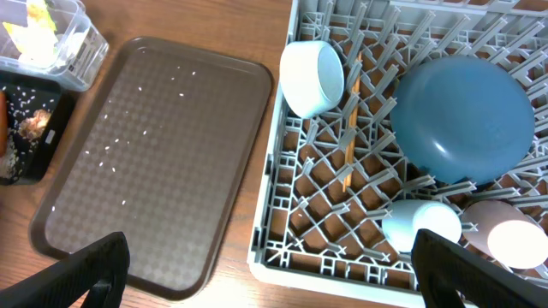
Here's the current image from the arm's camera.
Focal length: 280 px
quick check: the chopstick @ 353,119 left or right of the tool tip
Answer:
right
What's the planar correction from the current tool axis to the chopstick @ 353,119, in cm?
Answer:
13.0 centimetres right; 6.7 centimetres down
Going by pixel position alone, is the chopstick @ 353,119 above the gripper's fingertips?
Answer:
yes
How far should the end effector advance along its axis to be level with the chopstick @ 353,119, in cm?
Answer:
around 36.2 centimetres
